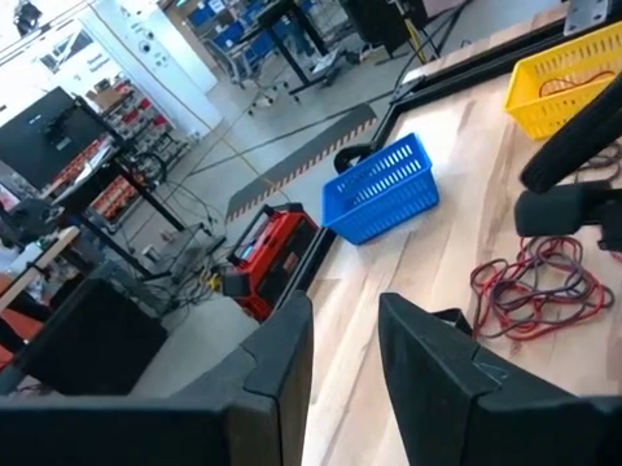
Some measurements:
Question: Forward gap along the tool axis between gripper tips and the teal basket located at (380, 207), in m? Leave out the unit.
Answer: 0.399

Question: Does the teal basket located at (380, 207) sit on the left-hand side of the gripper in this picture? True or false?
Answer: False.

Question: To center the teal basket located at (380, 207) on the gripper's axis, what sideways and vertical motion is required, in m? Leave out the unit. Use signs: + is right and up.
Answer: [0.076, -0.087]

